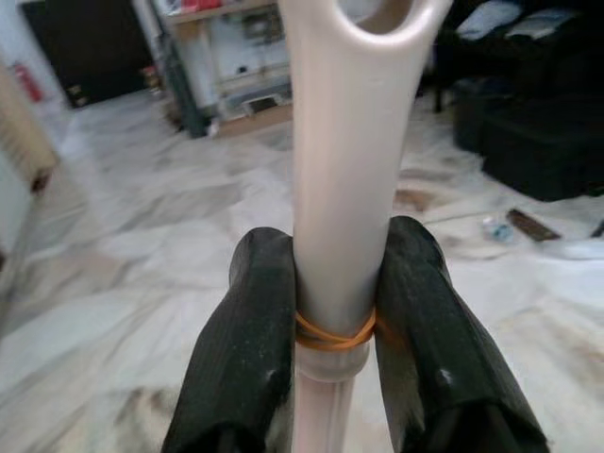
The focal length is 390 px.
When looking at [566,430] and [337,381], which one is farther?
[566,430]

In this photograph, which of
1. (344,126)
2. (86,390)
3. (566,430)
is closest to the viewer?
(344,126)

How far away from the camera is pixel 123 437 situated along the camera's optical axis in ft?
3.019

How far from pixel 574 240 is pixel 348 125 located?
1.381 meters

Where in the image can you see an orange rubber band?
(334,336)

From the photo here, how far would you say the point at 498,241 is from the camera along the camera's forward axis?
123.9cm

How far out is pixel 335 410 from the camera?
0.120 metres

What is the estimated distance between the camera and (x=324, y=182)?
0.070 meters

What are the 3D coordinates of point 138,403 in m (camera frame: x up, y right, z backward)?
(-0.456, -0.429, -0.982)

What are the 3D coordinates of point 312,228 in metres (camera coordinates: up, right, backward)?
(-0.001, 0.001, -0.076)

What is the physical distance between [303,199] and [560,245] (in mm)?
1343

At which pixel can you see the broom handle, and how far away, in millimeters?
(343, 142), 65 millimeters

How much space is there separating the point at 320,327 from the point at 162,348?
1155 millimetres

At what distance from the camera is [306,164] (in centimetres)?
7.0

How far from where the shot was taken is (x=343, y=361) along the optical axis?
3.79 inches

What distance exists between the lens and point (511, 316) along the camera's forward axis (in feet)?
3.265

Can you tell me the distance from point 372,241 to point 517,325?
3.496 ft

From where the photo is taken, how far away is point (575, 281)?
3.456 feet

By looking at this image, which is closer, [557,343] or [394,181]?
[394,181]
